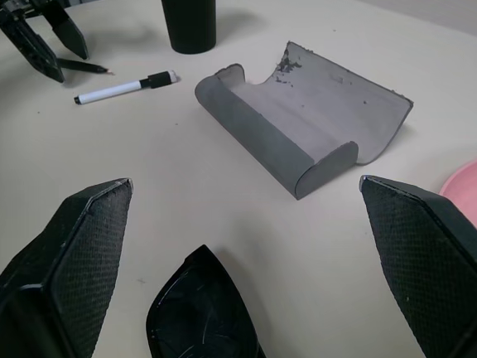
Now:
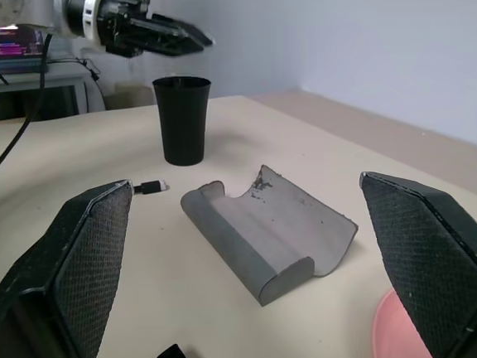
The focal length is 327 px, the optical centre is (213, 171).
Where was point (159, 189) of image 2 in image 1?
[169, 81]
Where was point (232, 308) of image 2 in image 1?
[263, 204]
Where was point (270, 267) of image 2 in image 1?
[307, 155]
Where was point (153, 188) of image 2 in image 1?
[162, 80]
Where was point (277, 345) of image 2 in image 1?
[318, 240]
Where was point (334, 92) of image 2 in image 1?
out of view
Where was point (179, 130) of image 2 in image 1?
[185, 7]
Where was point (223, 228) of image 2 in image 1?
[247, 115]
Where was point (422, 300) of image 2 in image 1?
on the gripper
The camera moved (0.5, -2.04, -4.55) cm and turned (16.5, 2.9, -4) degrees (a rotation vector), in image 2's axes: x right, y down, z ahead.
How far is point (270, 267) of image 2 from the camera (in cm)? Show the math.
In image 1: (307, 155)
Lens distortion: small
Corrected for the turn = (307, 155) rotated by (-16.5, -2.9, 4) degrees = (289, 256)
Shift in x = 289 - 270 = 19 px
Pixels from centre = 289 - 213 = 76 px
Depth = (focal length * move right - pixels from centre * move ahead) / shift = (327 * 0.5 - 76 * (-4.55)) / 19 = (163.5 - (-345.8)) / 19 = 509.3 / 19 = 26.8 cm
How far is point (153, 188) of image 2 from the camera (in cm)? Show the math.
In image 1: (162, 80)
Lens distortion: small
Corrected for the turn = (162, 80) rotated by (-16.5, -2.9, 4) degrees = (150, 172)
Shift in y = 172 - 188 = -16 px
Pixels from centre = 172 - 171 = 1 px
Depth = (focal length * move down - pixels from centre * move ahead) / shift = (327 * (-2.04) - 1 * (-4.55)) / (-16) = (-667.08 - (-4.55)) / (-16) = -662.53 / (-16) = 41.4 cm
